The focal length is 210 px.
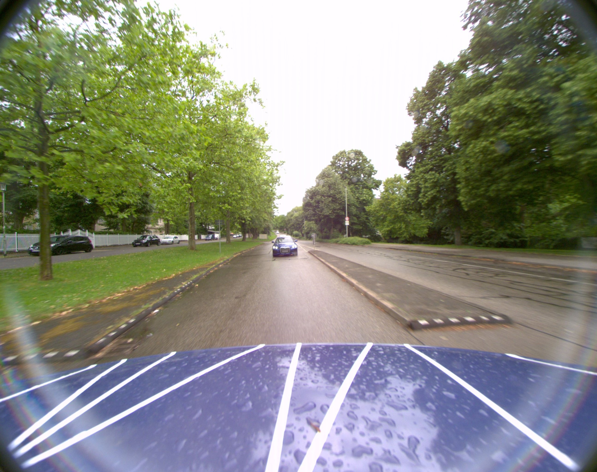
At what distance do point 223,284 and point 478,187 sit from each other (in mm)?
15069

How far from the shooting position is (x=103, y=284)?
6844 mm

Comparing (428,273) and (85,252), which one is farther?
(85,252)

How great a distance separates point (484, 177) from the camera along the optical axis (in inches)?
491

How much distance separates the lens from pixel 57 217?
24.8 meters

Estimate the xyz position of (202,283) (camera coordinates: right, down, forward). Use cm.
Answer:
(-371, 170, 801)

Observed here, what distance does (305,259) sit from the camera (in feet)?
45.5

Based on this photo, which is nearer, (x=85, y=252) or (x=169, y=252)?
(x=169, y=252)

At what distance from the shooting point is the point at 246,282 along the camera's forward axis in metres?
7.73

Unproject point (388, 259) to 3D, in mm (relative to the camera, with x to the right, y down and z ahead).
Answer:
(5541, 1301, 13035)

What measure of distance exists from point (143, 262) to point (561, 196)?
28678 mm

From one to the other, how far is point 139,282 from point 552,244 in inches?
1270

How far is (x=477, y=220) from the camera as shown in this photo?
19354 millimetres

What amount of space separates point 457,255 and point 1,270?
79.9ft

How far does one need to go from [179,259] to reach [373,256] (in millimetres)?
13013

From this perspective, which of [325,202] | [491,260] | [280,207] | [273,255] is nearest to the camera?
[491,260]

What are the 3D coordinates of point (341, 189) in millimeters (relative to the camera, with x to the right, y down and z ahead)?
(7322, -8458, 36491)

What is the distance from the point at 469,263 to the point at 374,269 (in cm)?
605

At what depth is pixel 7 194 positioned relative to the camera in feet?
59.2

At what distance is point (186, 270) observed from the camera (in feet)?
33.0

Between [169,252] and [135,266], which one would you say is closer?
[135,266]

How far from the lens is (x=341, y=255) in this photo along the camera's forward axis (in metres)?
15.3

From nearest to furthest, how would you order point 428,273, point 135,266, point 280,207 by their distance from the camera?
point 428,273, point 135,266, point 280,207
